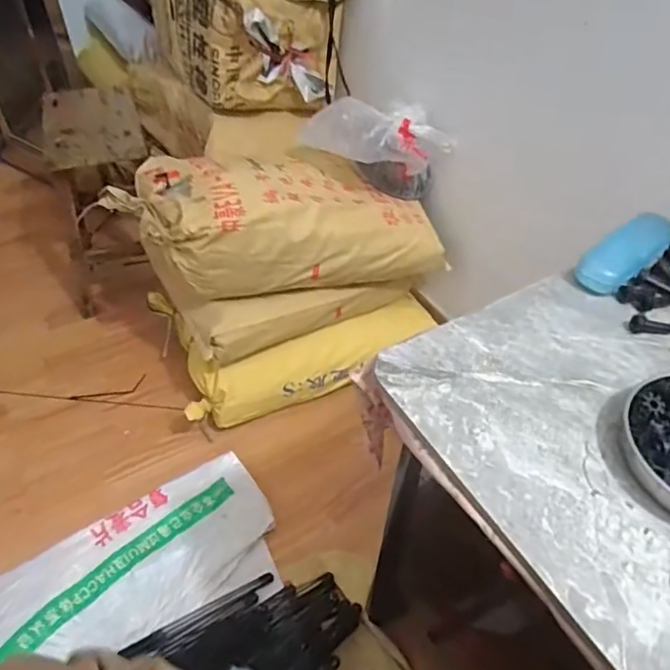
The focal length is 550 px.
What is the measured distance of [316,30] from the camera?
4.693 ft

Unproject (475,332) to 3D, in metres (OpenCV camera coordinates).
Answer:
(0.138, -0.003, 0.540)

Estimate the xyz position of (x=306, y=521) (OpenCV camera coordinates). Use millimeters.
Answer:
(-62, 403, 1188)

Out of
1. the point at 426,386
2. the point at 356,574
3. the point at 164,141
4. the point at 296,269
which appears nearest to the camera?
the point at 426,386

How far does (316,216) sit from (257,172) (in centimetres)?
16.5

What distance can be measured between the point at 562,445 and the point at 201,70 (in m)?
1.44

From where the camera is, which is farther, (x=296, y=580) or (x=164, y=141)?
(x=164, y=141)

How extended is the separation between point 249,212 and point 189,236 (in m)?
0.13

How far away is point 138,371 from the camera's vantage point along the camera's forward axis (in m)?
1.52

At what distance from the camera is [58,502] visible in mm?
1326

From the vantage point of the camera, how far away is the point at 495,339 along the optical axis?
531 mm

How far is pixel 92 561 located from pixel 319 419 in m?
0.56

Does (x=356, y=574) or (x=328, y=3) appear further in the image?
(x=328, y=3)

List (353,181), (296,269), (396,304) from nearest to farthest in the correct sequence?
(296,269) < (353,181) < (396,304)

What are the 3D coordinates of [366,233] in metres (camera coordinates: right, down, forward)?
(0.070, -0.225, 1.216)

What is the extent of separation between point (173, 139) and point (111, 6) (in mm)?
639

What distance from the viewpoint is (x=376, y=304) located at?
1.52 meters

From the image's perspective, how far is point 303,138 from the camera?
1.30 m

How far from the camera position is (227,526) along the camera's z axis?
119.3 centimetres

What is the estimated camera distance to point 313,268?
1.21 metres

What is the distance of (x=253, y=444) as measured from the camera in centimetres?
132.0

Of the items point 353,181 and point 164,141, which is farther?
point 164,141

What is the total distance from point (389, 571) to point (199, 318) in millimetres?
684
